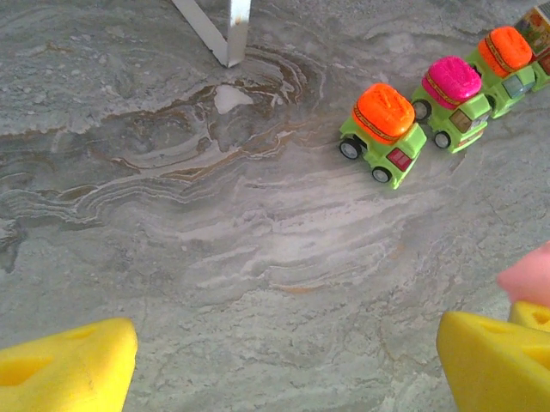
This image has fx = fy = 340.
- What's the actual width across the orange-topped car seen at (381, 132), in centimeters? A rough figure will do. Answer in JSON.
- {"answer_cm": 4}
- What's the camera depth reading for the orange-topped car seen at (381, 132), in centimeters? A rough figure will do. Answer in JSON.
- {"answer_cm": 17}
- Give me the direct distance from the pink pig seen at (526, 282) to the orange-topped car seen at (381, 132). Measure in centimeters. A rough figure will do. Answer in JSON.
- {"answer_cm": 9}
